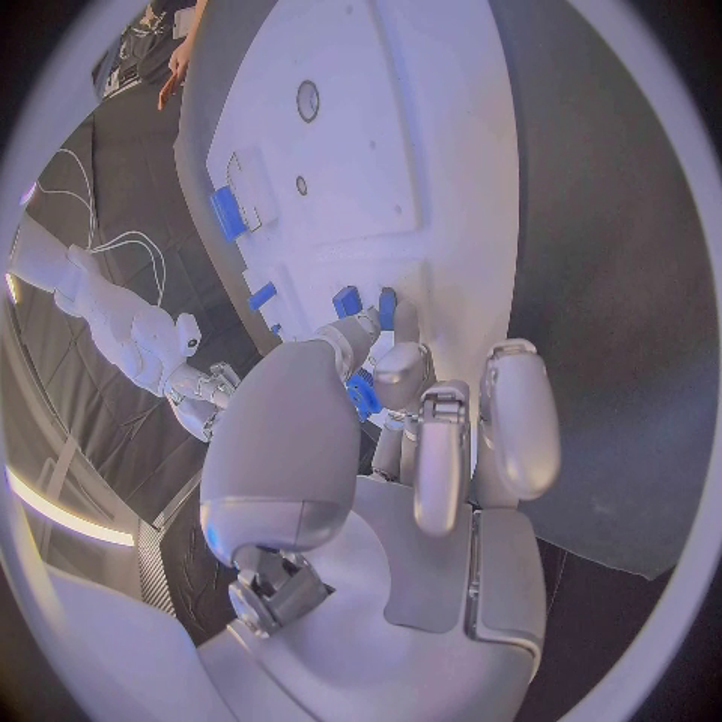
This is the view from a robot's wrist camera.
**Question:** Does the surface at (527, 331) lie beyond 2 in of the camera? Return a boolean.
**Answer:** True

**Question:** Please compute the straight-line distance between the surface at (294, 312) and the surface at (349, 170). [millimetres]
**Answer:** 176 mm.

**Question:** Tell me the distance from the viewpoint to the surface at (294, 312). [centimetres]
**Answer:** 25.1 cm.

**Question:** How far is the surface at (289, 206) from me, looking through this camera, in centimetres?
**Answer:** 15.2 cm.

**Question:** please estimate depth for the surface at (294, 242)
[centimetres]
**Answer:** 18.2 cm.

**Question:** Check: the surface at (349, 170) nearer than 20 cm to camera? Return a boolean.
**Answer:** True

